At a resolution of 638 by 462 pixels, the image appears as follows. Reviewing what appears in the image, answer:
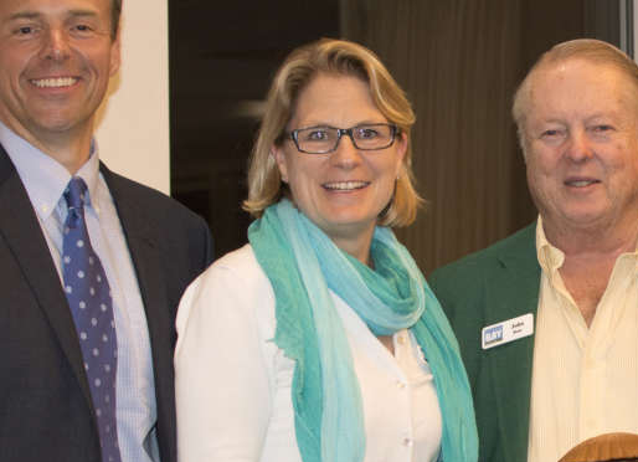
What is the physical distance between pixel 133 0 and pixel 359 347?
127 centimetres

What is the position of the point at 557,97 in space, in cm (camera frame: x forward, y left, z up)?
(258, -51, 29)

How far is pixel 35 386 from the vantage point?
1996mm

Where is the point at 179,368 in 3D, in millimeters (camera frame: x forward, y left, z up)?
(2073, 242, -238)

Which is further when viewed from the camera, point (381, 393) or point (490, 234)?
point (490, 234)

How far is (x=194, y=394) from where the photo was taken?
2029 mm

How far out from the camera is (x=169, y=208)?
2.52 m

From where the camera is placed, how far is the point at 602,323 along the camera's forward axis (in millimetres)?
2515

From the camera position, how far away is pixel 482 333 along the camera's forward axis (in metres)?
2.65

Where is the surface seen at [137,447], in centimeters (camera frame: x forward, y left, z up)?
(216, 33, -39)

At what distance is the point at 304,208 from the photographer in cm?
231

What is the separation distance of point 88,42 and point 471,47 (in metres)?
2.01

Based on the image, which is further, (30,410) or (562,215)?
(562,215)

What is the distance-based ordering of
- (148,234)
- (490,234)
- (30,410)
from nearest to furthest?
(30,410)
(148,234)
(490,234)

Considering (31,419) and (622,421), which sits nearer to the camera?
(31,419)

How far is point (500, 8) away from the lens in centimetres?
409

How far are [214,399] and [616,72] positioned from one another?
117 cm

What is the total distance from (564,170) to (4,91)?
1.15m

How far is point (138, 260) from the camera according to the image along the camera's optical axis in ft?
7.56

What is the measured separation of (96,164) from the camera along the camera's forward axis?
91.1 inches

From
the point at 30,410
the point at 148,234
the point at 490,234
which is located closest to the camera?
the point at 30,410

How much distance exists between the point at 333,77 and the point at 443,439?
73 centimetres

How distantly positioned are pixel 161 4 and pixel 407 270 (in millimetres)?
1126
